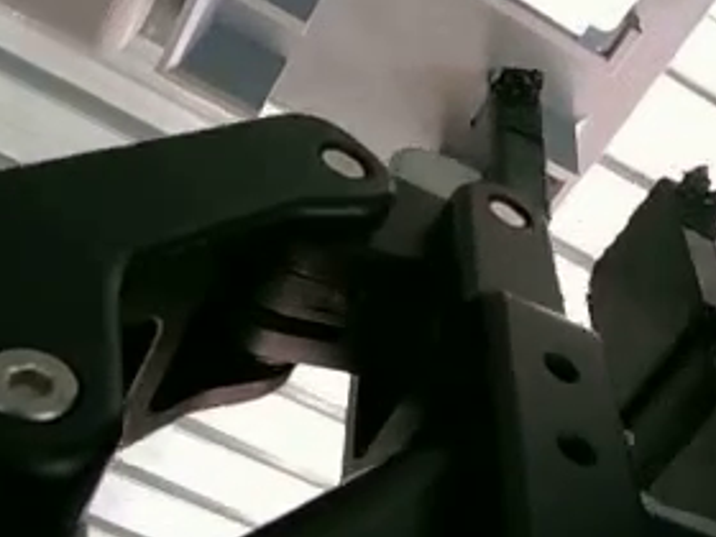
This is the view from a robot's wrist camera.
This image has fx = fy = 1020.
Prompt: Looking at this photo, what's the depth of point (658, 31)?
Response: Maybe 31.6 cm.

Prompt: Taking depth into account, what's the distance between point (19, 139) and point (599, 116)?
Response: I'd say 20.7 cm.

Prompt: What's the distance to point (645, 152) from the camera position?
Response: That's 34.9 cm.

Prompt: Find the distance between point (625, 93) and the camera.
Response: About 33.0 cm from the camera.

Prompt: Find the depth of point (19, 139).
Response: 38.3 cm or so.

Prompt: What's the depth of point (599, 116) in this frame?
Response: It's about 33.6 cm away.

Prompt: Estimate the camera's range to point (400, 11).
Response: Depth: 32.7 cm.

